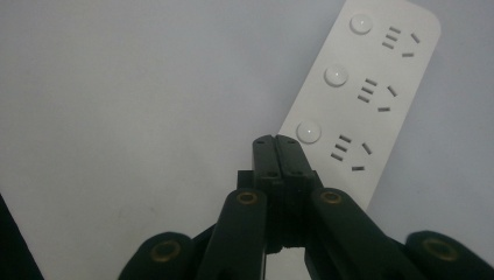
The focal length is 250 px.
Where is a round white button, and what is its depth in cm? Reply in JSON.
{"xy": [309, 131], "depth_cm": 15.9}
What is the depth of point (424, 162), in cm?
18.7
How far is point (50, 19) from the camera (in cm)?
21.6
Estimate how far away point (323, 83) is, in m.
0.166
